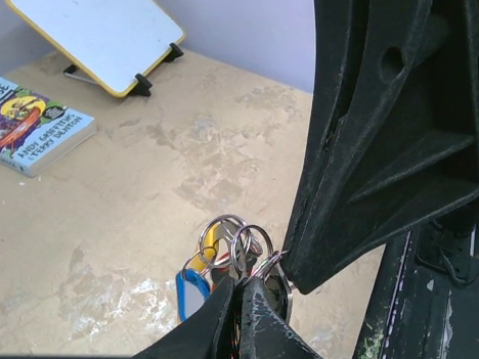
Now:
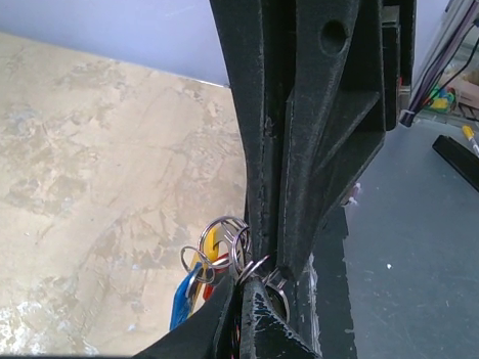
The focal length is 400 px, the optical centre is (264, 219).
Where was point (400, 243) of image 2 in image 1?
out of view
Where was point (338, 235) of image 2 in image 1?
out of view
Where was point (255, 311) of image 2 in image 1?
on the gripper
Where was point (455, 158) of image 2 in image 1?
out of view
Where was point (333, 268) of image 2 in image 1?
[472, 329]
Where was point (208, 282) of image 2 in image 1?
moved
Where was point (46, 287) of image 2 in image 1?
hidden
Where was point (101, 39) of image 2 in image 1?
[282, 67]
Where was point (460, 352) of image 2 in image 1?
out of view
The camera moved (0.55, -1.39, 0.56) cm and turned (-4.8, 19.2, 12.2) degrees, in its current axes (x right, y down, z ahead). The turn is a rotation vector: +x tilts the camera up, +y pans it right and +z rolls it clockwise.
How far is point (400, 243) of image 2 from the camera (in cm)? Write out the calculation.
Same point in image 1: out of view, so can't triangulate
Estimated depth ≈ 59.4 cm
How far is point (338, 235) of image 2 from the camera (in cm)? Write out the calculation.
Same point in image 1: out of view, so can't triangulate
Estimated depth ≈ 57.3 cm
